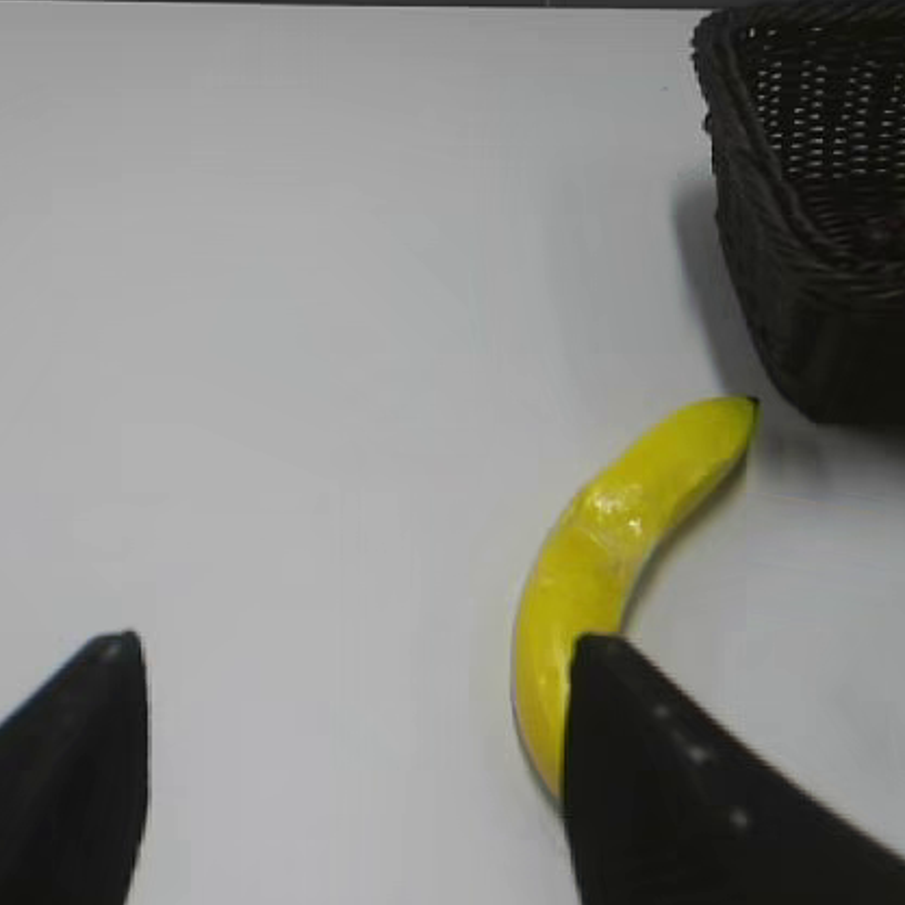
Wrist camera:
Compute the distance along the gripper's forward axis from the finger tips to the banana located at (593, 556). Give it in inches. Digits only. 8.2
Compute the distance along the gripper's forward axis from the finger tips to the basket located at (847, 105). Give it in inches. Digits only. 15.2
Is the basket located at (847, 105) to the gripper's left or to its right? right
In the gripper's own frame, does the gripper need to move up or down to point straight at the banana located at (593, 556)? down
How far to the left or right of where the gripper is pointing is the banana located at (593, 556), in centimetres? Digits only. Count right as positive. 8.0
